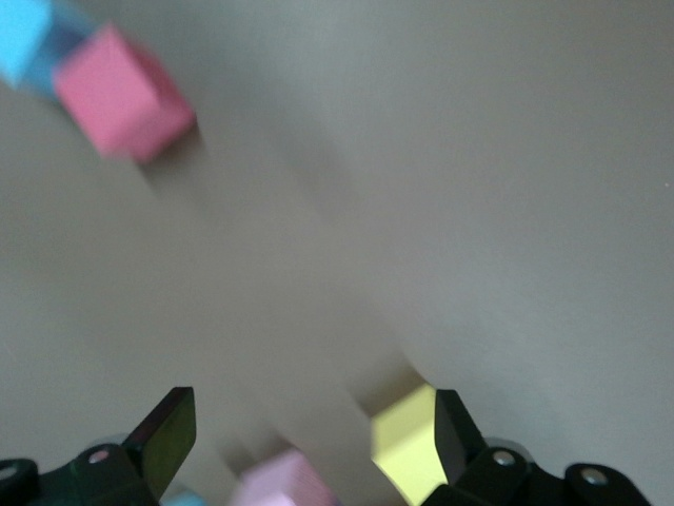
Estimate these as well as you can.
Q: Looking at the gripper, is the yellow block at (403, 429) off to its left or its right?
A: Right
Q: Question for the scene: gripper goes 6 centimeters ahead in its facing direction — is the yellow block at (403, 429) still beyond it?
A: Yep
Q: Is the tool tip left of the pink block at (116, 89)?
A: Nope
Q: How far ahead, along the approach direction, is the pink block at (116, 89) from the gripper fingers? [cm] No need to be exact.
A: 14 centimeters
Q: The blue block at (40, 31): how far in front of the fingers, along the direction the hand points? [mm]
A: 140 millimeters
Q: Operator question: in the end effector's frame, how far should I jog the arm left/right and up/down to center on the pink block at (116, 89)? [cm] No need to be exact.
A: 15 centimeters left / 17 centimeters up
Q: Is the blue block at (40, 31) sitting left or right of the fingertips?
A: Left
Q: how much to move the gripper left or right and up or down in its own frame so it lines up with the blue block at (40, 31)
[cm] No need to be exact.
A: 20 centimeters left / 21 centimeters up
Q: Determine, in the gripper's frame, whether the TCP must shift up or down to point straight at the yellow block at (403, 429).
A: Down
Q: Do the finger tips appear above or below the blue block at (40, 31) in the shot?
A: Below
